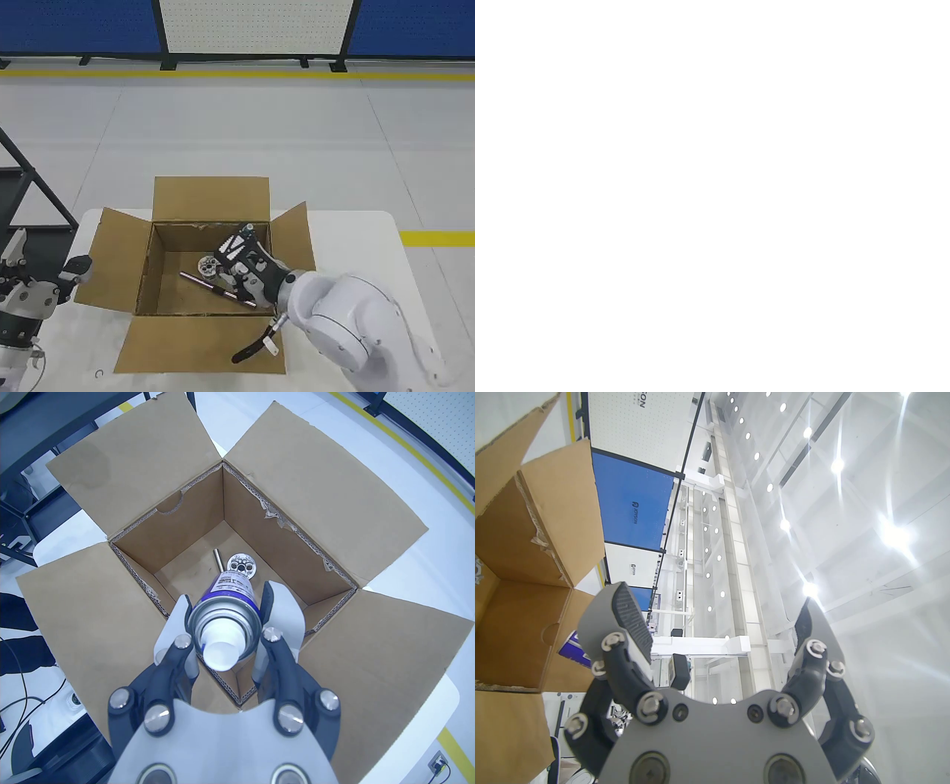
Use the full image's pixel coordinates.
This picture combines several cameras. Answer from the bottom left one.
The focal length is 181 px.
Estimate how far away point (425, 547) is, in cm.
115.1
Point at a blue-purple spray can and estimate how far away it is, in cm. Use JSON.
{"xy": [232, 586], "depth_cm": 11.2}
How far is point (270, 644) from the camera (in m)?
0.086
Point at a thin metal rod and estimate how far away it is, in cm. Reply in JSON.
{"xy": [218, 560], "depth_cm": 40.4}
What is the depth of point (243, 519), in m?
0.371
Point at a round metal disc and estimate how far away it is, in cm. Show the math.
Pixel: (242, 564)
Endpoints: (229, 558), (255, 570)
Size in the image = sqrt((255 - 229)^2 + (570 - 558)^2) = 29 px
Physical size: about 5.8 cm
Depth = focal length * physical size / size in the image = 181 * 5.8 / 29 = 36.2 cm
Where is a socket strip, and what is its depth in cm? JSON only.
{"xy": [72, 701], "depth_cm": 58.4}
